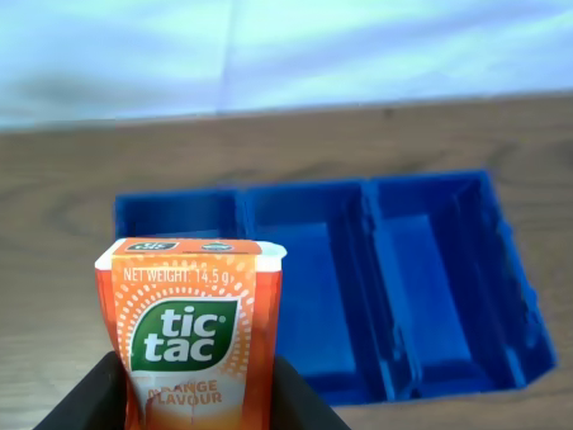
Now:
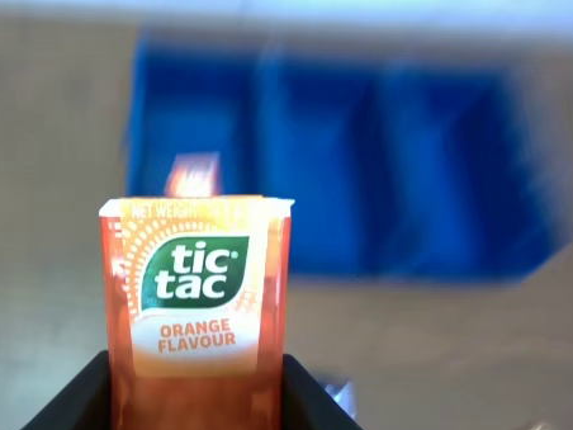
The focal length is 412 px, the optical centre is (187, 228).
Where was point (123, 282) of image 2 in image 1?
moved
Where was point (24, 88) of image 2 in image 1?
[14, 232]
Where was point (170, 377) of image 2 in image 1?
moved
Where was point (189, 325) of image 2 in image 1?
moved
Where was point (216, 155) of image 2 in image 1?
hidden
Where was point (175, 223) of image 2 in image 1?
moved
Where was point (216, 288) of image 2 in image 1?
moved
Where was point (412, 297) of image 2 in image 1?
[407, 407]
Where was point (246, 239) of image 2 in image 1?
moved
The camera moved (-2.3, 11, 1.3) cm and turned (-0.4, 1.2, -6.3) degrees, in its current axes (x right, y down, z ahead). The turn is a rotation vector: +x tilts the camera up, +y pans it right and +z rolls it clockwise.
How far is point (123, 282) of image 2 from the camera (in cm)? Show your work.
Match in image 1: it moved, so can't triangulate
Depth by eye ≈ 8.1 cm
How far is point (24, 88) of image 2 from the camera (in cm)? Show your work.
Match in image 1: (14, 232)
Lens distortion: small
Without the rotation = (14, 232) rotated by (0.4, -1.2, 6.3) degrees = (5, 209)
Parallax in y = 209 - 88 = 121 px
Pixels from centre = 209 - 228 = -19 px
Depth = (focal length × move down - pixels from centre × move ahead) / parallax = (412 × 11 - (-19) × 1.3) / 121 = (4532 - (-24.7)) / 121 = 4556.7 / 121 = 37.7 cm
